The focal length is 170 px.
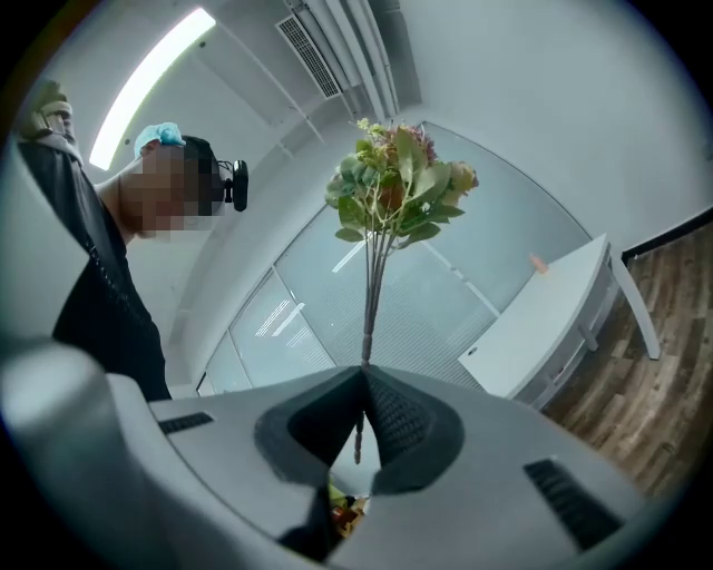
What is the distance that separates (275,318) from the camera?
1.24 meters

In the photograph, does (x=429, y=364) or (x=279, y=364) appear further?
(x=279, y=364)

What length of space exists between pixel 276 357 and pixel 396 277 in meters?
1.09

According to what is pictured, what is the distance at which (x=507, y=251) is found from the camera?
2.763ft

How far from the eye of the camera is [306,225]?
1260 mm

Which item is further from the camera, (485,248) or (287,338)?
(287,338)

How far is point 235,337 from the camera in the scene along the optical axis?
136.5cm

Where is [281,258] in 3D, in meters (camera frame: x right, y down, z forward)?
(-0.630, -0.209, 1.301)

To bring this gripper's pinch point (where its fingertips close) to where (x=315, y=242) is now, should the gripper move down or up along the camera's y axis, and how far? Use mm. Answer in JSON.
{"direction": "up", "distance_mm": 370}

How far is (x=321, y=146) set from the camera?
4.406 feet

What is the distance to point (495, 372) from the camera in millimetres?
490

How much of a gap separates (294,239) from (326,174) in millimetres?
633

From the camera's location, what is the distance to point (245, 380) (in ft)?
4.17

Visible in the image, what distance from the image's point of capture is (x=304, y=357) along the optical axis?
1.12 metres

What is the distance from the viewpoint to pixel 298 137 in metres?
1.45

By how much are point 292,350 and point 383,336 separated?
684 mm

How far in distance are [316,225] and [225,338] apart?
1453mm

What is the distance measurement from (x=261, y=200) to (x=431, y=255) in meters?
1.63

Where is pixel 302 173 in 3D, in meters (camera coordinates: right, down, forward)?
(-0.516, -1.031, 1.351)

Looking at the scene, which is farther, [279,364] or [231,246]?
[231,246]

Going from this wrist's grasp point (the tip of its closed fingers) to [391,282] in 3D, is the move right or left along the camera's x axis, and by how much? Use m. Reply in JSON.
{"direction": "right", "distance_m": 0.217}

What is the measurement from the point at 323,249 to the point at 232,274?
1.04 metres

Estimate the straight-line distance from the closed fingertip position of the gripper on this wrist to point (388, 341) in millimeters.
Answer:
961

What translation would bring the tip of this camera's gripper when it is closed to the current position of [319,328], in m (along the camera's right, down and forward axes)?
(-0.261, 0.255, 1.012)

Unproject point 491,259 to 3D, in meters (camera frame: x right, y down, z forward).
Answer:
(0.827, -0.151, 0.876)
